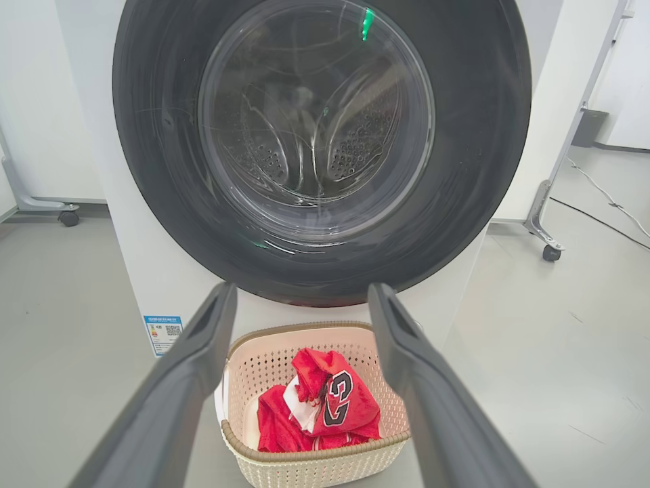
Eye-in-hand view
Between the spot at (70, 124) and the spot at (615, 261), the one lying at greater depth is the spot at (615, 261).
The spot at (556, 324) has a depth from the camera of 34 in.
By my estimate, the spot at (259, 129) is 19 in from the camera.
For the spot at (267, 375) versus the spot at (9, 85), the deeper object is the spot at (9, 85).
The camera is separated from the spot at (592, 251) by 49 in.
